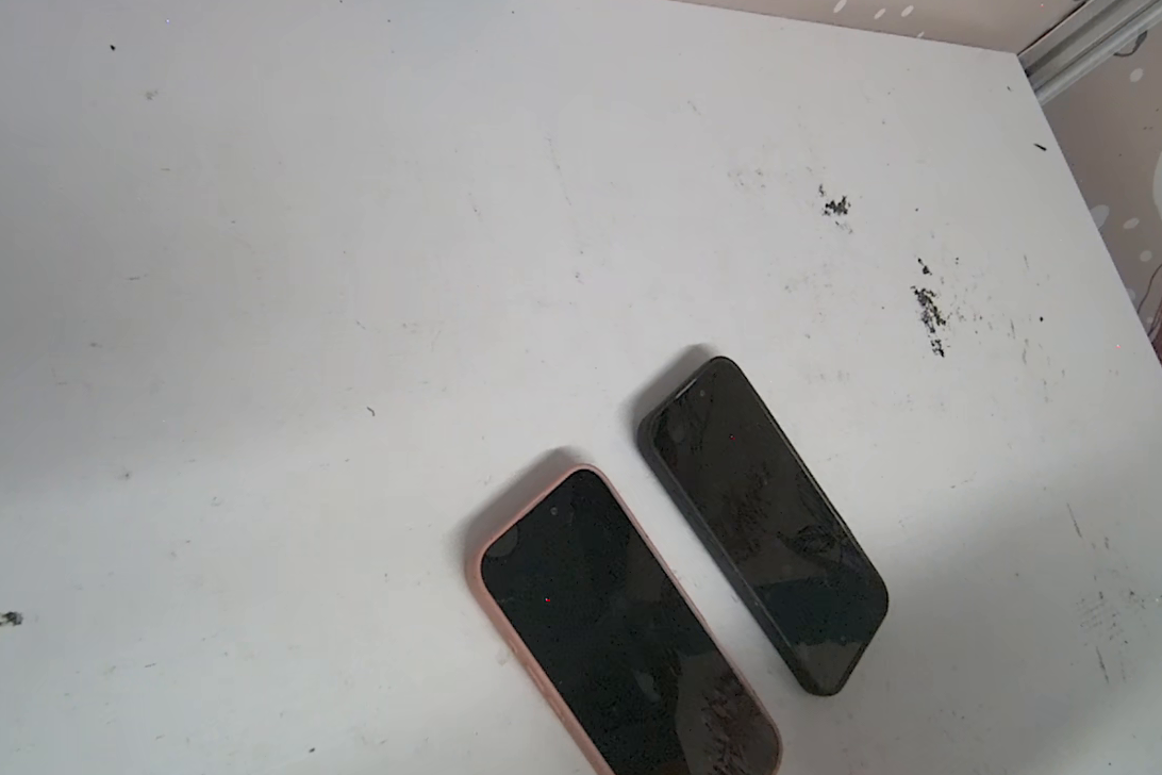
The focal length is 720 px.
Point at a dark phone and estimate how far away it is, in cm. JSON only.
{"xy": [764, 527], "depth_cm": 34.1}
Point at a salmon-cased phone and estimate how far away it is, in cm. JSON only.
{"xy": [626, 671], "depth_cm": 28.5}
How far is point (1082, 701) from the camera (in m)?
0.424
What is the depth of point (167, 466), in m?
0.243
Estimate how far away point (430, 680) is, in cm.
26.1
